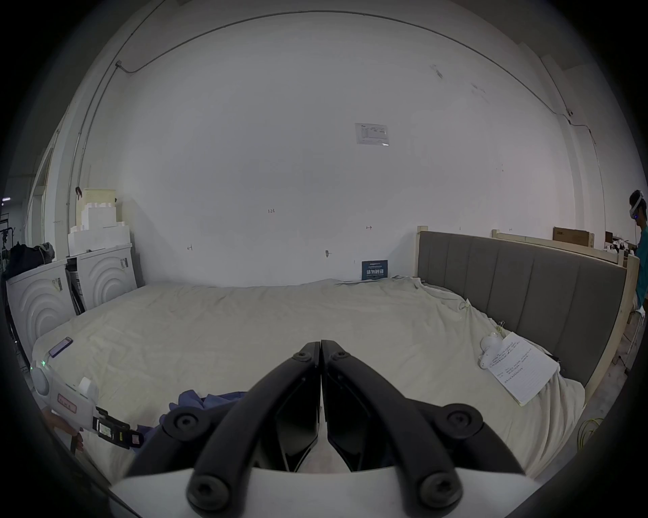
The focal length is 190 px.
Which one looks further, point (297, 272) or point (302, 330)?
point (297, 272)

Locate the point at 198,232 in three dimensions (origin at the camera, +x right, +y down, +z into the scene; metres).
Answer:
(-0.884, -0.187, 1.155)

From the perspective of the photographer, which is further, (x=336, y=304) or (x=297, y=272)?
(x=297, y=272)

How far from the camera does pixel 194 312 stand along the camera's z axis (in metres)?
0.730

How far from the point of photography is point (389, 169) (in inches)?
44.64

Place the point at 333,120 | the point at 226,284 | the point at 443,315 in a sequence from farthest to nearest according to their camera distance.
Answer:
the point at 226,284 → the point at 333,120 → the point at 443,315

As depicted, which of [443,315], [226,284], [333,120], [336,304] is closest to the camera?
[443,315]

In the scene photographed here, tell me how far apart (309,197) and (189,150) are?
100.4 centimetres

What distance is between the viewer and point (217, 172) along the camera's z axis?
42.84 inches

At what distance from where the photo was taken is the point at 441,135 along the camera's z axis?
108.4 centimetres

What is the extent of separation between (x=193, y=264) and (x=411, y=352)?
142.2cm

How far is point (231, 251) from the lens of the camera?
1.187m

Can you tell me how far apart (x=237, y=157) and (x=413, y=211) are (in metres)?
1.237

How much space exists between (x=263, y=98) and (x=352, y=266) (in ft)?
4.444

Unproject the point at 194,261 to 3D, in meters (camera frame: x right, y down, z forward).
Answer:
(-0.940, 0.018, 1.187)

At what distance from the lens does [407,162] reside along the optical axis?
1.126m

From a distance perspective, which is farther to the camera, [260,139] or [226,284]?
[226,284]

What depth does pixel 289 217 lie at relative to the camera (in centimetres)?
116.7

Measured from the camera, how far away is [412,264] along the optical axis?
125.1cm

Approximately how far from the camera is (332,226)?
3.901 ft

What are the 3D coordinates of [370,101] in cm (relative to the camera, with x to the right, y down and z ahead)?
(32.5, -111.9, 103.1)

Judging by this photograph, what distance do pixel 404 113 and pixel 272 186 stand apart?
1.088 meters

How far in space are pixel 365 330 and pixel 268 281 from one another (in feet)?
2.654
